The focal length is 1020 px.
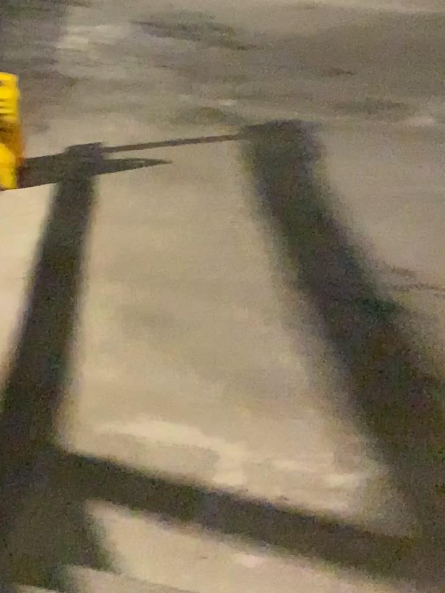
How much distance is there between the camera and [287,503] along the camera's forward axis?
11.6 ft

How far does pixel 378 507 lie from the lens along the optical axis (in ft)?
11.7

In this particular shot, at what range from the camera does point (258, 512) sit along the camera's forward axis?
3483 mm

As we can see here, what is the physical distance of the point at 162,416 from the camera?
3.94m

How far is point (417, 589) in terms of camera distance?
3.19 meters

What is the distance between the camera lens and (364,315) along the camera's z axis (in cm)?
475

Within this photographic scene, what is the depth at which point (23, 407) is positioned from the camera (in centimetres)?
391

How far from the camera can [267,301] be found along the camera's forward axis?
480 cm

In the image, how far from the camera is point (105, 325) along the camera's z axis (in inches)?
177
